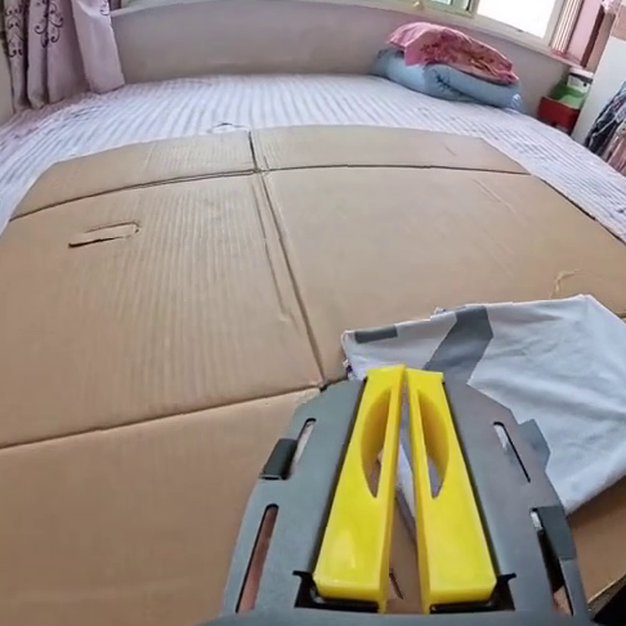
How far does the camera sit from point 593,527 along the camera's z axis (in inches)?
9.59

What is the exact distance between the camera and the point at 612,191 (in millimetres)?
1060

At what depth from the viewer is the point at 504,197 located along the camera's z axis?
775 millimetres

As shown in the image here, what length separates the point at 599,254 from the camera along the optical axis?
62.2 centimetres

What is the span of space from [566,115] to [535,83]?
0.373m

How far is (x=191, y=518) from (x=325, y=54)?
2.555 meters

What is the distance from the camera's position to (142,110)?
137.4 centimetres

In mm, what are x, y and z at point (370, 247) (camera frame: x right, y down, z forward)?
(88, -105, 571)

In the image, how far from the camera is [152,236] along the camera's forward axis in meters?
0.594

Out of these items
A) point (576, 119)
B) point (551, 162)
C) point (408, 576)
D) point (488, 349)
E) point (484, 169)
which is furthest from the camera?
point (576, 119)

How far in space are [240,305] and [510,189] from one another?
756mm

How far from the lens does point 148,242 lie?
0.579 metres

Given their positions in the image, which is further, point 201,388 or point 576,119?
point 576,119

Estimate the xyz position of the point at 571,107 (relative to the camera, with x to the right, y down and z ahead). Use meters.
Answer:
(1.943, -1.784, 2.212)

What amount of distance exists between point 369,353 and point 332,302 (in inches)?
4.69

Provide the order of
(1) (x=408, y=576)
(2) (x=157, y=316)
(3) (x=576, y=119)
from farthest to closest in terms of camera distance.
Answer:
(3) (x=576, y=119) > (2) (x=157, y=316) > (1) (x=408, y=576)

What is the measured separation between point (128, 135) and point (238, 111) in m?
0.410

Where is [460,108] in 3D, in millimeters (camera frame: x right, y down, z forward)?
(684, -1068, 1605)

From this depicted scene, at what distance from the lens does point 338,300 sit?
473 millimetres

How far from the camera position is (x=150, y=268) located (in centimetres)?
52.8

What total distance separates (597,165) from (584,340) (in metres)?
1.498

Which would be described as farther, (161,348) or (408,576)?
(161,348)

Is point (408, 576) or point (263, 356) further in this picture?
point (263, 356)
